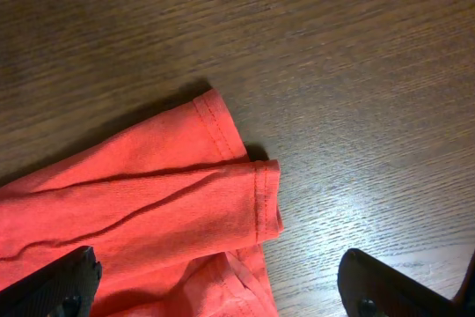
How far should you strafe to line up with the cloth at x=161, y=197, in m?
left by 0.034 m
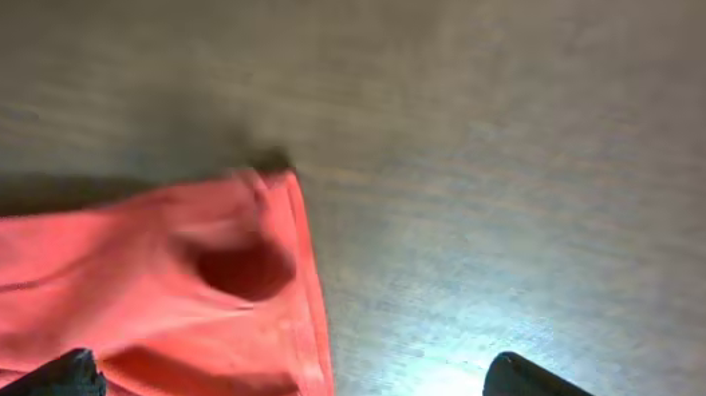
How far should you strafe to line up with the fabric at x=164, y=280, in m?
left by 0.052 m
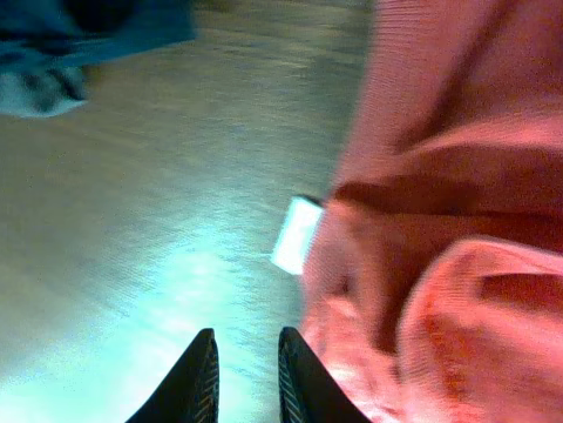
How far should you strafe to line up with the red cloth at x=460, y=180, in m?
right by 0.066 m
